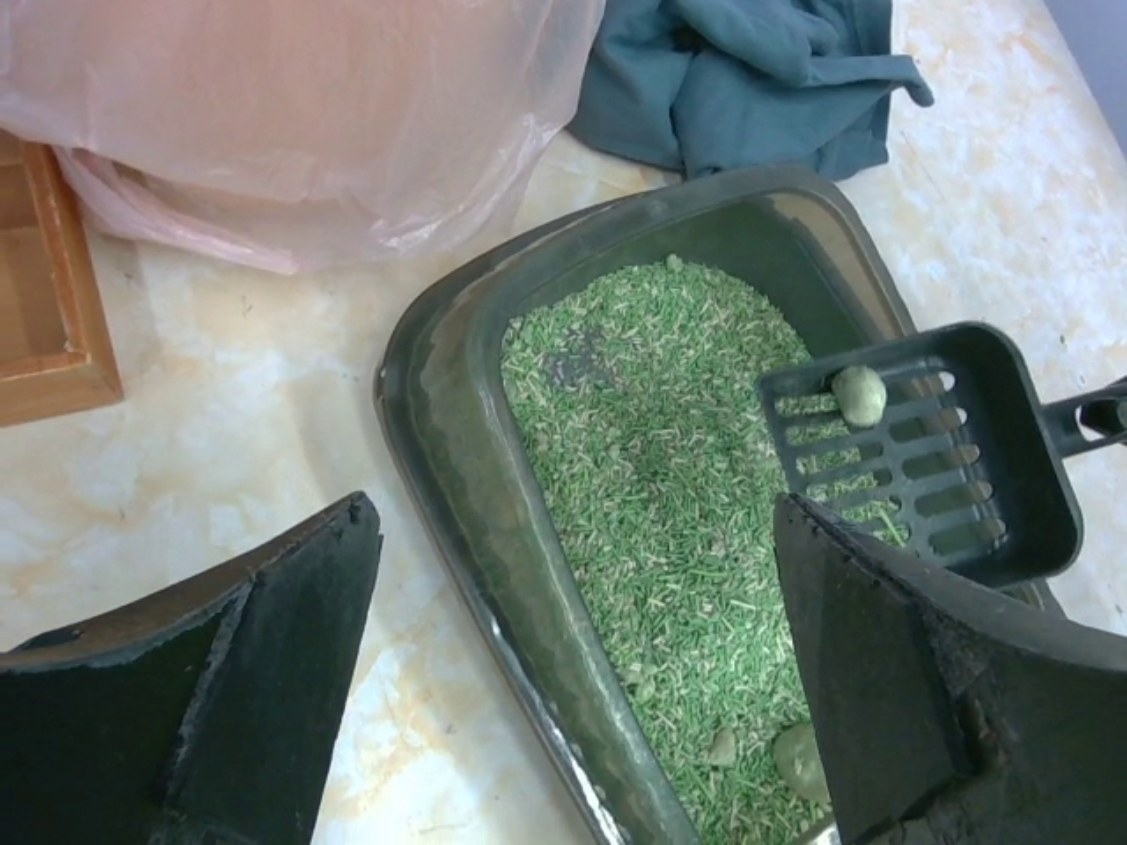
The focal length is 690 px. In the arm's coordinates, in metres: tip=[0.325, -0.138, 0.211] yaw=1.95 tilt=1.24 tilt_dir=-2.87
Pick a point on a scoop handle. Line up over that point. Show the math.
Scoop handle: pixel (1101, 409)
Spot straight below the gripper: (475, 582)
Gap right in the picture ≈ 0.231 m
Gap up in the picture ≈ 0.065 m
Picture right, in the arm's axes = (cos(yaw), sin(yaw)) = (cos(1.95), sin(1.95)) = (-0.370, 0.929)
Picture up, in the arm's axes = (-sin(yaw), cos(yaw)) = (-0.929, -0.370)
Move = gap right × picture right + gap up × picture up = 0.231 × (-0.370, 0.929) + 0.065 × (-0.929, -0.370) = (-0.146, 0.191) m
Target = tip + move = (0.325, -0.138) + (-0.146, 0.191) = (0.179, 0.053) m
Length of the move = √((-0.146)² + 0.191²) = 0.240 m
Lined up before moving (within 0.02 m)? 0.240 ≥ 0.02, so no
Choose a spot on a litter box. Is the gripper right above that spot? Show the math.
Litter box: pixel (777, 227)
Spot straight below the gripper: (475, 582)
Gap right in the picture ≈ 0.143 m
Gap up in the picture ≈ 0.182 m
Picture right, in the arm's axes = (cos(yaw), sin(yaw)) = (cos(1.95), sin(1.95)) = (-0.370, 0.929)
Picture up, in the arm's axes = (-sin(yaw), cos(yaw)) = (-0.929, -0.370)
Move = gap right × picture right + gap up × picture up = 0.143 × (-0.370, 0.929) + 0.182 × (-0.929, -0.370) = (-0.222, 0.066) m
Target = tip + move = (0.325, -0.138) + (-0.222, 0.066) = (0.103, -0.072) m
Length of the move = √((-0.222)² + 0.066²) = 0.232 m
Lined up (within 0.02 m)? 0.232 ≥ 0.02, so no
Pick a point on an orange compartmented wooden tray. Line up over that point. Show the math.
Orange compartmented wooden tray: pixel (41, 298)
Spot straight below the gripper: (475, 582)
Gap right in the picture ≈ -0.189 m
Gap up in the picture ≈ 0.117 m
Picture right, in the arm's axes = (cos(yaw), sin(yaw)) = (cos(1.95), sin(1.95)) = (-0.370, 0.929)
Picture up, in the arm's axes = (-sin(yaw), cos(yaw)) = (-0.929, -0.370)
Move = gap right × picture right + gap up × picture up = -0.189 × (-0.370, 0.929) + 0.117 × (-0.929, -0.370) = (-0.039, -0.219) m
Target = tip + move = (0.325, -0.138) + (-0.039, -0.219) = (0.286, -0.357) m
Length of the move = √((-0.039)² + (-0.219)²) = 0.222 m
Lined up before moving (within 0.02 m)? 0.222 ≥ 0.02, so no
